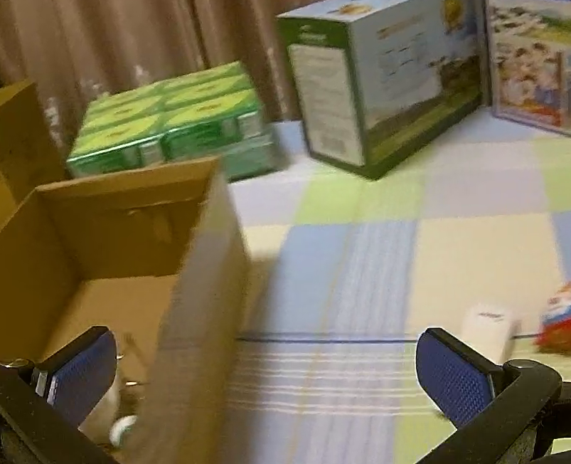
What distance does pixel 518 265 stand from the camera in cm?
47.4

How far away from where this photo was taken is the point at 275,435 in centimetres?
38.0

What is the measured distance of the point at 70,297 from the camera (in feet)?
1.841

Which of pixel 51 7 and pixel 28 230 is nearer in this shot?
pixel 28 230

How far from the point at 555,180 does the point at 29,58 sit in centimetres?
183.6

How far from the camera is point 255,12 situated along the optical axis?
1.517 meters

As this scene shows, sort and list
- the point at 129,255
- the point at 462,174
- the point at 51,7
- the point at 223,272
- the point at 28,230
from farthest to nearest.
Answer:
1. the point at 51,7
2. the point at 462,174
3. the point at 129,255
4. the point at 28,230
5. the point at 223,272

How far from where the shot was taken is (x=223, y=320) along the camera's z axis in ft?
1.422

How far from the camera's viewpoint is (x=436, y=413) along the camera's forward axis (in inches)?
14.41

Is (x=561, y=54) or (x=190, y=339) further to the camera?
(x=561, y=54)

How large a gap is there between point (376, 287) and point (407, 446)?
0.176 m

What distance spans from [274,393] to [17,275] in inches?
10.78

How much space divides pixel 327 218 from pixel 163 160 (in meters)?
0.229

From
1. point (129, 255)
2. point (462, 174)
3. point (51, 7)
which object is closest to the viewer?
point (129, 255)

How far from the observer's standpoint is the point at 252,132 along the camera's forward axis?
67.6 centimetres

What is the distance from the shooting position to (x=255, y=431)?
0.386 meters

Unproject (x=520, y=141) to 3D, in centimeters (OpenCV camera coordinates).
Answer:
(31.4, -11.7, 65.5)

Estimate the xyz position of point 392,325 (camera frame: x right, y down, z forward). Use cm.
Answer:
(9.3, 8.1, 45.1)

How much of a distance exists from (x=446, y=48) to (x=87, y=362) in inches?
26.36

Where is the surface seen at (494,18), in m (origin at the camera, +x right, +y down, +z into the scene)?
(0.284, -0.283, 0.636)

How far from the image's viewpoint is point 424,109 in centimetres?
67.0

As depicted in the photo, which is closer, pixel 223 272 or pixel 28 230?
pixel 223 272

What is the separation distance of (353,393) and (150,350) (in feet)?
0.642
